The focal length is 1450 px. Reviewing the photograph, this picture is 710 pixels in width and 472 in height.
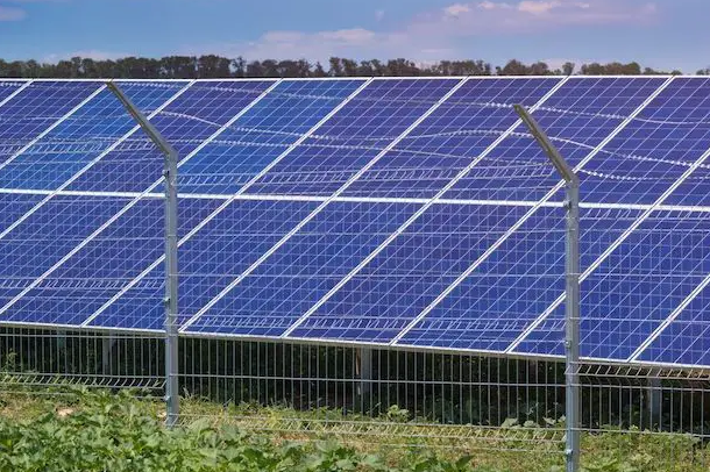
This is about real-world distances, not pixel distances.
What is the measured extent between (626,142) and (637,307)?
3.00 m

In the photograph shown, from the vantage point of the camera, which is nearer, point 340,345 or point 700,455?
point 700,455

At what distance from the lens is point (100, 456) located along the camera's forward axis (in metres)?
10.8

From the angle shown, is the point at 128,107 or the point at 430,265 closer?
the point at 128,107

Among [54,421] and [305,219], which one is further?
[305,219]

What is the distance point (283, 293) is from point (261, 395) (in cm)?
108

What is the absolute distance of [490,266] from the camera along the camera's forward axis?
1376 cm

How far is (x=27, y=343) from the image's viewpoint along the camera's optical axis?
15.5m

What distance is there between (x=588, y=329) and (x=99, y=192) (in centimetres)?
620

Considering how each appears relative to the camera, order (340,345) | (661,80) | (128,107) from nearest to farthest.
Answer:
(128,107)
(340,345)
(661,80)

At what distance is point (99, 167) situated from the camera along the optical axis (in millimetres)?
16942

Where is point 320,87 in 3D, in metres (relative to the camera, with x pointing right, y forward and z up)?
(-0.43, 18.08, 1.85)

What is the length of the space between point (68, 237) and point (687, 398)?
687 cm

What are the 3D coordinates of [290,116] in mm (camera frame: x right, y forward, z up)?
(-776, 17454, 1433)

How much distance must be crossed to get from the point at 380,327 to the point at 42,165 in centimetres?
555

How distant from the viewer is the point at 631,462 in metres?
11.2

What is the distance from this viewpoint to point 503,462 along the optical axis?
38.5 feet

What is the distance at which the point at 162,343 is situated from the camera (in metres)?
15.4

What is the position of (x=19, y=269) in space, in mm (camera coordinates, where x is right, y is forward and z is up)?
(-3655, 15826, -361)

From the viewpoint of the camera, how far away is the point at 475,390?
14022 mm

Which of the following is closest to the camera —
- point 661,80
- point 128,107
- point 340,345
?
point 128,107

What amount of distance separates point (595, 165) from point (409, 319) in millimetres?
2806

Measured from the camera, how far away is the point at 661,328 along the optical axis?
1261cm
